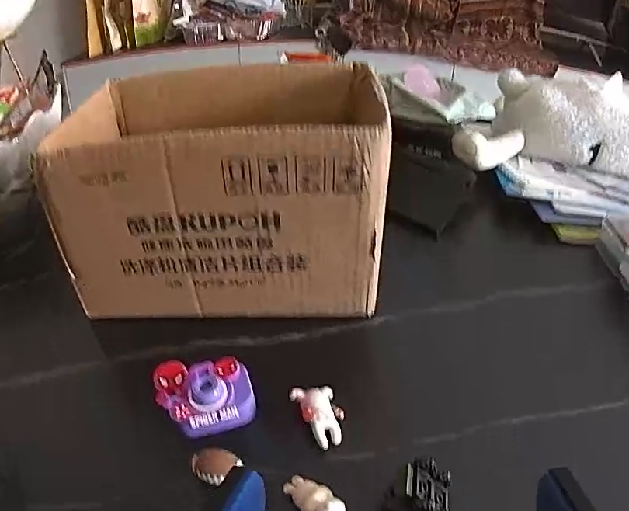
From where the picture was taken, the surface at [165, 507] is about 23.8 centimeters away.
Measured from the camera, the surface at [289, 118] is 39.5 centimeters away.
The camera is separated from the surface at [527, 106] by 48.9 centimeters.
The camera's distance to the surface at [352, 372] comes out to 31.3 centimeters.
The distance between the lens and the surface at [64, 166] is 27.5 centimeters.
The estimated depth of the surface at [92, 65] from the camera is 142.4 centimeters.
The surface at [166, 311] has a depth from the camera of 35.6 centimeters.
